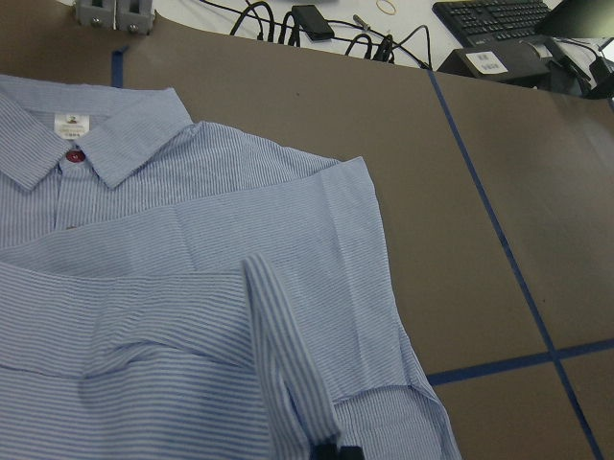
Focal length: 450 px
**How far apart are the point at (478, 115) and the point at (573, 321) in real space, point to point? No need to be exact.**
29 centimeters

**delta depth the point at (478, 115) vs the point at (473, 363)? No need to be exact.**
21 centimeters

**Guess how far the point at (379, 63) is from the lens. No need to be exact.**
58 centimeters

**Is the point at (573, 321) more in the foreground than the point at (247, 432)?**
No

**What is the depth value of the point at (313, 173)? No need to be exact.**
44 centimeters

